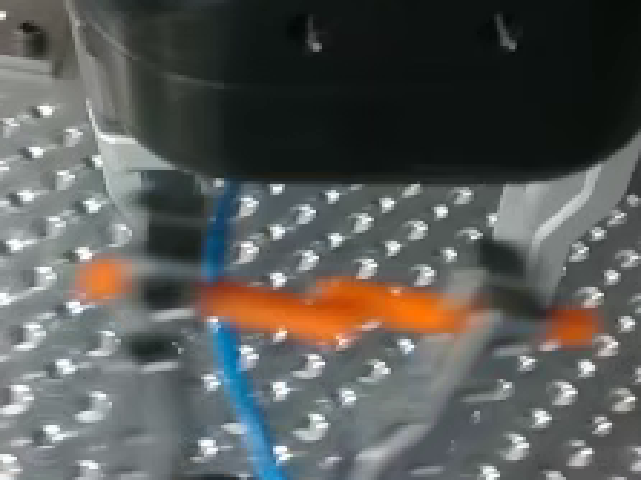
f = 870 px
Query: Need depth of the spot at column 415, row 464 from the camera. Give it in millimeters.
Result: 244 mm
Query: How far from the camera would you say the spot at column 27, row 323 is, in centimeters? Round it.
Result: 24 cm
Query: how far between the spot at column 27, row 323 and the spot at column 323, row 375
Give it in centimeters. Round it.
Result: 9 cm
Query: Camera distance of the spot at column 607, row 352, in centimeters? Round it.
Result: 29 cm
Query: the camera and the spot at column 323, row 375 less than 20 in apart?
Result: Yes
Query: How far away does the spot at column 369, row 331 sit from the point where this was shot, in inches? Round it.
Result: 11 in
